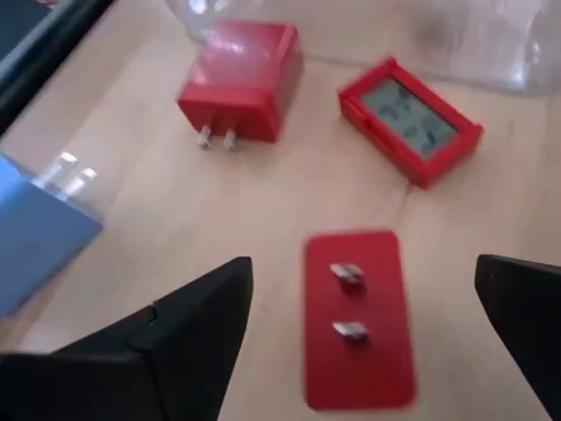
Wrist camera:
[INFO] gripper lateral delta to the blue adapter at <20, 228>: Left by 13cm
[INFO] pre-approach fingertip alignment for the red display card at <411, 119>: Right by 3cm, up by 3cm
[INFO] the red plug block at <357, 316> depth estimate: 10cm
[INFO] fingers to the red display card at <411, 119> forward along the gripper's axis: 8cm
[INFO] the blue adapter at <20, 228> approach depth from the gripper tips: 4cm
